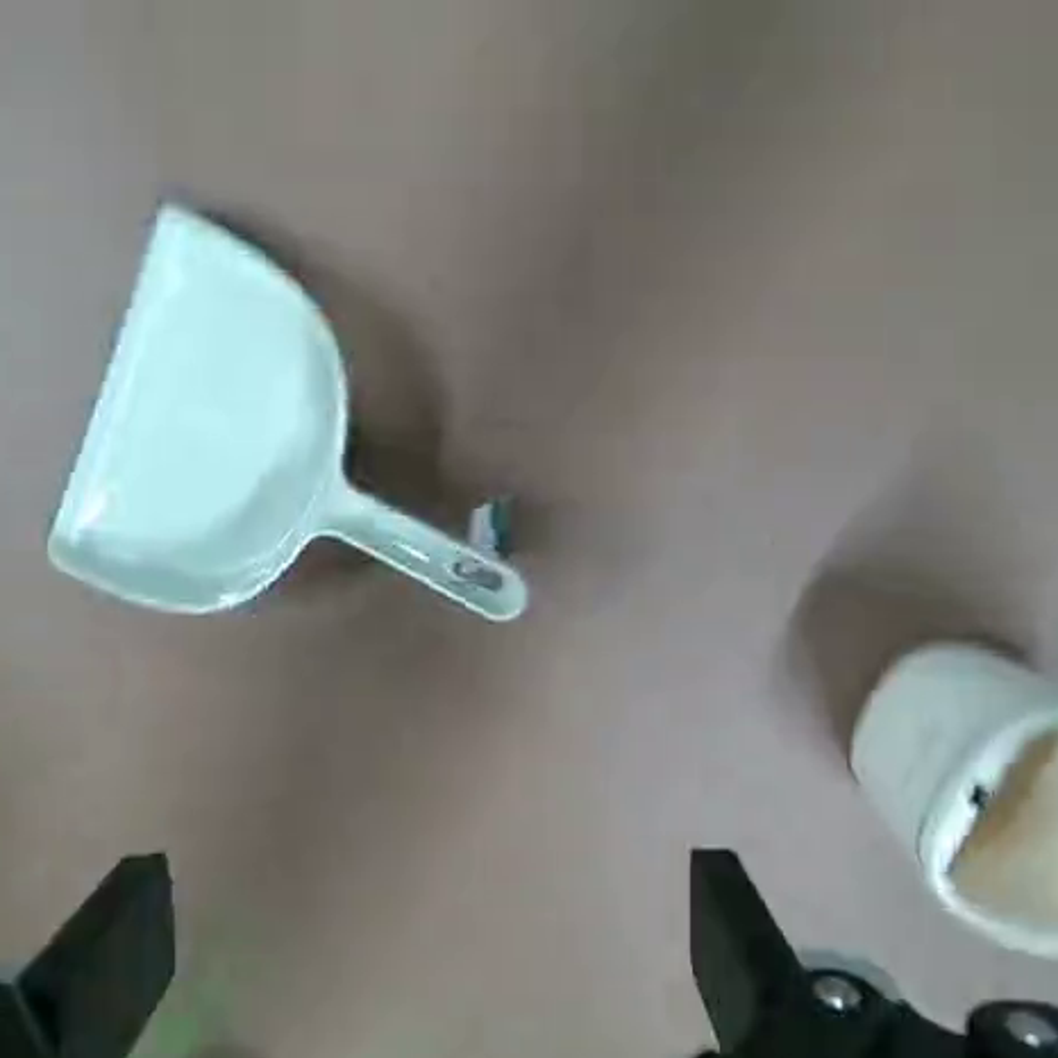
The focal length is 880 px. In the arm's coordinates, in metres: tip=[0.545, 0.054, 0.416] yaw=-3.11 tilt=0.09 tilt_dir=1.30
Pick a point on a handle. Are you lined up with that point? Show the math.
Handle: pixel (471, 577)
Going straight down, the gripper lands at: (490, 515)
Error right in the picture ~ -0.010 m
Error up in the picture ~ -0.028 m
Picture right, in the arm's axes = (cos(yaw), sin(yaw)) = (cos(-3.11), sin(-3.11)) = (-1.000, -0.032)
Picture up, in the arm's axes = (-sin(yaw), cos(yaw)) = (0.032, -1.000)
Move = error right * picture right + error up * picture up = -0.010 * (-1.000, -0.032) + (-0.028) * (0.032, -1.000) = (0.009, 0.028) m
New position = tip + move = (0.545, 0.054) + (0.009, 0.028) = (0.554, 0.082) m
Length of the move = sqrt(0.009**2 + 0.028**2) = 0.029 m
Lined up (within 0.02 m)? 0.029 >= 0.02, so no
